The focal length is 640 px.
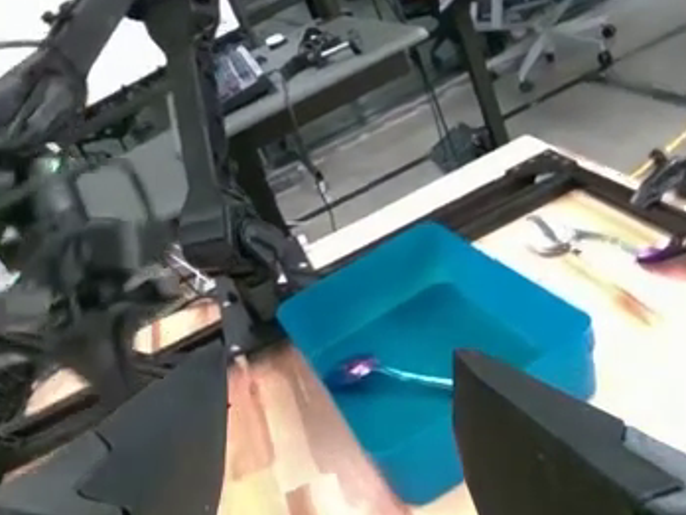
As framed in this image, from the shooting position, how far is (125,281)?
463 millimetres

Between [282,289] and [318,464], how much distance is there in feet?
0.742

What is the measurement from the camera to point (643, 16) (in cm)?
369.8

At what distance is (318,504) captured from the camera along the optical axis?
0.498m

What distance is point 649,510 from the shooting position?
60 mm

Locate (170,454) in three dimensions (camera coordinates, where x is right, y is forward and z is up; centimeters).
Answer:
(-1.9, 6.8, -2.2)

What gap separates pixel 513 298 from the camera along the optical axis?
0.556 meters

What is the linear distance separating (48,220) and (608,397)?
0.431 metres

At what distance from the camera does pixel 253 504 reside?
52.3 centimetres

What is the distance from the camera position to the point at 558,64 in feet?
11.810

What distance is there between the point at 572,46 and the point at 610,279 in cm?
335.7

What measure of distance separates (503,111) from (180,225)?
2991mm

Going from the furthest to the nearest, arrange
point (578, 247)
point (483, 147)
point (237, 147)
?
point (483, 147), point (237, 147), point (578, 247)

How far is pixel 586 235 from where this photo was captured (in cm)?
65.6

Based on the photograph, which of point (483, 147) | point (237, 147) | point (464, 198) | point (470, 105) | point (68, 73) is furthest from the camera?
point (470, 105)

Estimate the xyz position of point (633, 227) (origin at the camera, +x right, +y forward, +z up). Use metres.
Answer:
(0.277, 0.639, 0.028)

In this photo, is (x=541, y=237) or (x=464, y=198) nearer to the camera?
(x=541, y=237)

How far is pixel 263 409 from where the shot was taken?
2.045 ft

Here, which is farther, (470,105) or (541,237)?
(470,105)

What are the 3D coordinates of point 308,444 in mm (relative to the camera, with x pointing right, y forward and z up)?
(-31, 557, -164)

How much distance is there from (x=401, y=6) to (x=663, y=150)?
1252 mm

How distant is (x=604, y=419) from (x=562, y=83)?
3581 millimetres

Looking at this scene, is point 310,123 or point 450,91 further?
point 450,91
